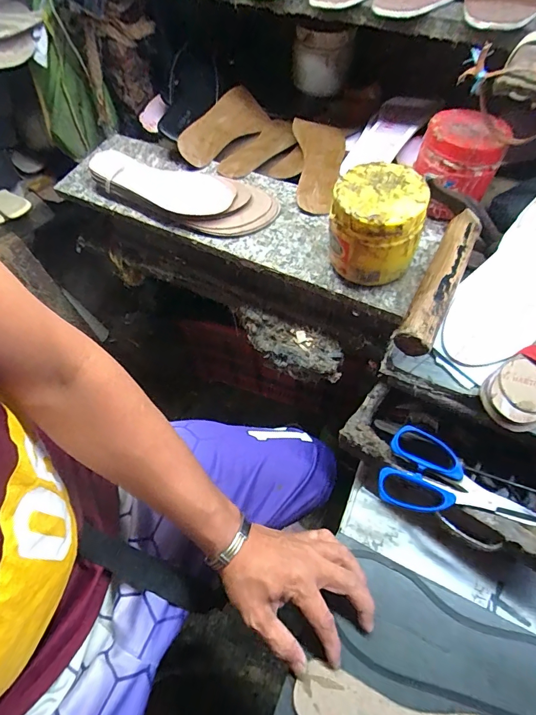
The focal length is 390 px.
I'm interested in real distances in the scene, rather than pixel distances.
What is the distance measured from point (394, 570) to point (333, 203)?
39.8cm

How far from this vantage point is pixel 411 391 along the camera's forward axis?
1.389 ft

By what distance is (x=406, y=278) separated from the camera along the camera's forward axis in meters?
0.450

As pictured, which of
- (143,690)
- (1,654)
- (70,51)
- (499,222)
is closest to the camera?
(1,654)

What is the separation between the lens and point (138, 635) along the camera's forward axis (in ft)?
1.365

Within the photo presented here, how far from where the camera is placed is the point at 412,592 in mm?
418

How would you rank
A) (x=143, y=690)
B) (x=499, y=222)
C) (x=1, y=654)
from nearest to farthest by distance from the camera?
(x=1, y=654) → (x=143, y=690) → (x=499, y=222)

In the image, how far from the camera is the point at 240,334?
850 millimetres

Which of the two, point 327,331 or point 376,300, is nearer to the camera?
point 376,300

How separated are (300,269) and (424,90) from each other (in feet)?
1.126

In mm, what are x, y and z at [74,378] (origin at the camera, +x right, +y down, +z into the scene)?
(-162, 17, 325)

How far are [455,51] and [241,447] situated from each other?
54.1 centimetres

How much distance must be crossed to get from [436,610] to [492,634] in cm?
5.4

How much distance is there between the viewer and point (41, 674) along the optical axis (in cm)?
39.5

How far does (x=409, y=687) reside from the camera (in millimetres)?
377

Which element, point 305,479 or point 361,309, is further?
point 305,479

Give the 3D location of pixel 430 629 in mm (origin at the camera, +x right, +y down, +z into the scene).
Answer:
(167, 280, 401)

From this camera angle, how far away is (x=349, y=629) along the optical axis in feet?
1.316

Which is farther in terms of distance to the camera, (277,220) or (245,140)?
(245,140)

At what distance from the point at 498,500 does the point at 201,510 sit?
30.4 centimetres

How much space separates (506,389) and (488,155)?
268mm

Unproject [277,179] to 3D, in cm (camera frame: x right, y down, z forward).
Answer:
(1.4, -25.5, 55.9)

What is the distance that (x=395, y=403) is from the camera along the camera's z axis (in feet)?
1.572
